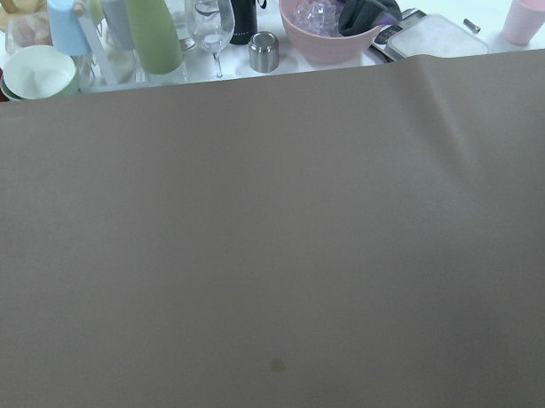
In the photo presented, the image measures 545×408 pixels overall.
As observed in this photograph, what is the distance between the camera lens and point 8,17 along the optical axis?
82.3 cm

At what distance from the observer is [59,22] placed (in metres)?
0.667

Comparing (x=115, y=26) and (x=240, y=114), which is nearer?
(x=240, y=114)

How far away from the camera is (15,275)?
484 millimetres

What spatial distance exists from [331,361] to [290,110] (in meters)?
0.349

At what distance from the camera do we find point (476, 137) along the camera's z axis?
57.1cm

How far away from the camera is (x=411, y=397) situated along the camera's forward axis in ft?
1.338

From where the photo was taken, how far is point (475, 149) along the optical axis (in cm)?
56.1

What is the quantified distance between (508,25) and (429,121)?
0.389 meters

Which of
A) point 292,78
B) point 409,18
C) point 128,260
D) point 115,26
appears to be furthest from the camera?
point 409,18

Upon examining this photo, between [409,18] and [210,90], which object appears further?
[409,18]

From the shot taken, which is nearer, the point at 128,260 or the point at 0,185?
the point at 128,260

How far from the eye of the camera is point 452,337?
43.7 centimetres

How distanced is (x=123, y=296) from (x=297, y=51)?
0.566 metres

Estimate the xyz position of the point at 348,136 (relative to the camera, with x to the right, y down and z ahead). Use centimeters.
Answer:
(10.6, -9.5, 57.7)

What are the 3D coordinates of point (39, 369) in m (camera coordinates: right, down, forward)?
(-0.244, 0.173, 0.429)

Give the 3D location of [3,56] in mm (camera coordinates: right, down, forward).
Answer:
(-527, -290, 802)

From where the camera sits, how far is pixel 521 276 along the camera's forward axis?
0.469 m

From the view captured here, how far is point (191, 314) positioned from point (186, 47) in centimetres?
47.5

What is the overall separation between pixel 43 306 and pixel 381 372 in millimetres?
376

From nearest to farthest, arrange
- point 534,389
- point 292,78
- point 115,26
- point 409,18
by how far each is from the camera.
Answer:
point 534,389
point 292,78
point 115,26
point 409,18

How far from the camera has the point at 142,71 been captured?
75.0 centimetres

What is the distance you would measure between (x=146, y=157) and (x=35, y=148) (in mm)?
161
